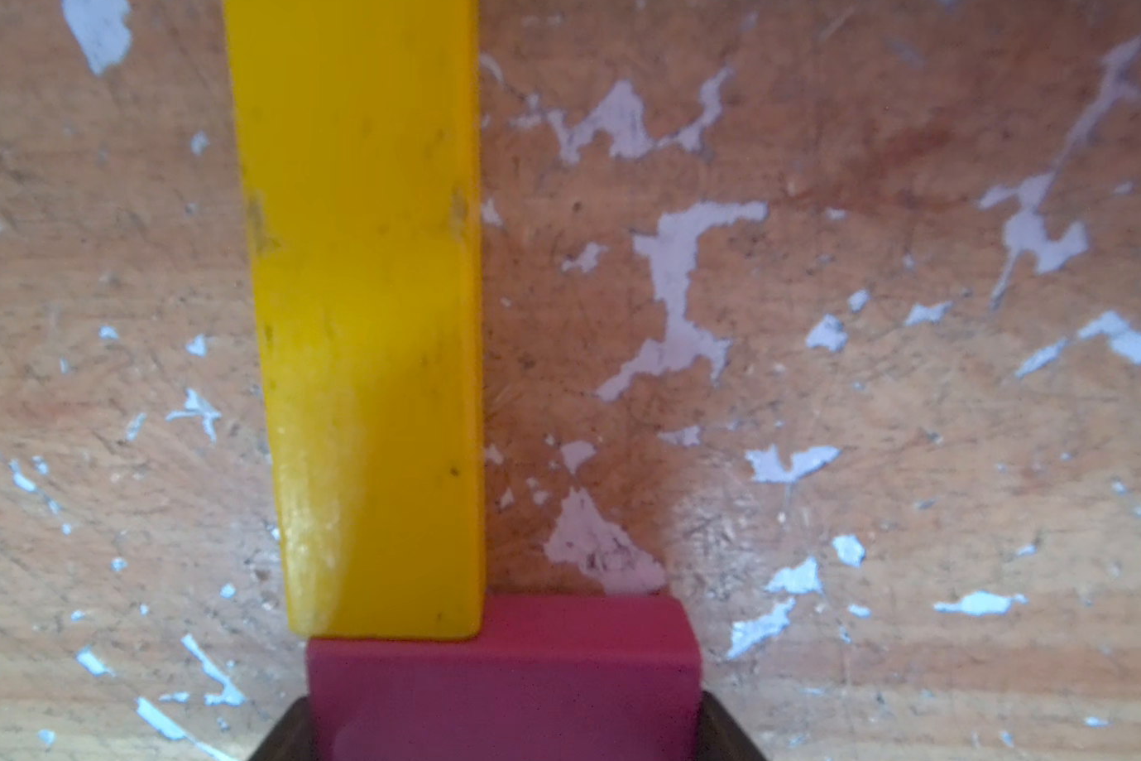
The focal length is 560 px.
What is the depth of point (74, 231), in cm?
8.8
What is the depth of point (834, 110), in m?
0.079
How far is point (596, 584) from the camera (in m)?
0.098
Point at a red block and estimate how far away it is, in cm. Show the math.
Position in the image: (540, 714)
Opposite edges: (311, 697), (699, 701)
Apparent size = sqrt((699 - 311)^2 + (701 - 697)^2) = 388 px
Real size ≈ 5.9 cm
Depth = focal length * real size / apparent size = 560 * 5.9 / 388 = 8.5 cm
